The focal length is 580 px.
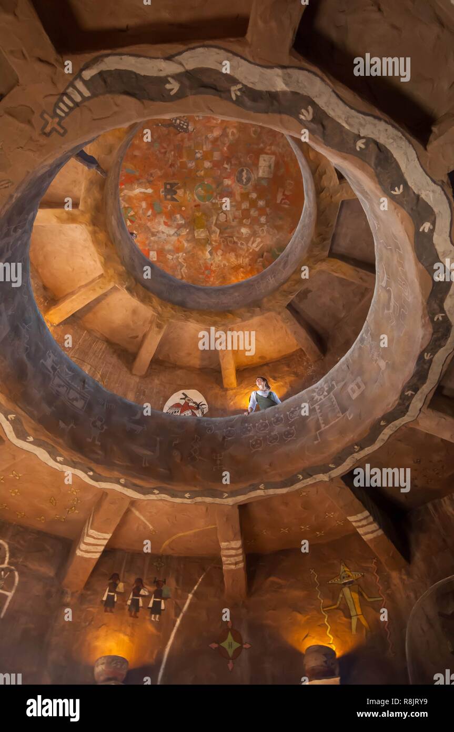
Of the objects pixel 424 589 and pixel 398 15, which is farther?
pixel 424 589

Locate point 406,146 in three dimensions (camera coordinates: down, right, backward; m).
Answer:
(-1.92, 1.58, -5.05)

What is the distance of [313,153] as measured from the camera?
30.9 ft

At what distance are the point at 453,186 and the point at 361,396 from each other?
316cm

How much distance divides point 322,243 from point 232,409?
13.5ft

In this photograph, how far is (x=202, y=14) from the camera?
15.0ft

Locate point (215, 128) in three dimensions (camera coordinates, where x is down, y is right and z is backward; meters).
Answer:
(-6.00, -0.29, -14.55)

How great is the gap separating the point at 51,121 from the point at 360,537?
287 inches

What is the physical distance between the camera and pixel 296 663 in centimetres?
812

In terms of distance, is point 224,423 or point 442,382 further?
point 224,423

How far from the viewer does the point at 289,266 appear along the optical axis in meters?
11.3

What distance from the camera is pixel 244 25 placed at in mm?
4609

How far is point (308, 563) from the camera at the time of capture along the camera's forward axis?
361 inches

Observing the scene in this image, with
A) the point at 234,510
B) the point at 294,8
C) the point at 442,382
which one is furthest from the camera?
the point at 234,510

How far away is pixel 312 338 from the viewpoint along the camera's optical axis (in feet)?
40.7

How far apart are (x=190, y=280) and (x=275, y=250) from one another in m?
2.37

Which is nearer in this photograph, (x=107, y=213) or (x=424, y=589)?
(x=424, y=589)

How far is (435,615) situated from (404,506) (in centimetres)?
170

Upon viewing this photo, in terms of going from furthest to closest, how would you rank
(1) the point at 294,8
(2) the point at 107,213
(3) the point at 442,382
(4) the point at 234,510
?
(2) the point at 107,213
(4) the point at 234,510
(3) the point at 442,382
(1) the point at 294,8

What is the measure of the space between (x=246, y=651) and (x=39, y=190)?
22.3ft

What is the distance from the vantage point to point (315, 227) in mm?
10273

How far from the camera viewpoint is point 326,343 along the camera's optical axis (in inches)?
502

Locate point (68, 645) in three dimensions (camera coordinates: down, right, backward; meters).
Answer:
(3.95, -2.24, -8.14)
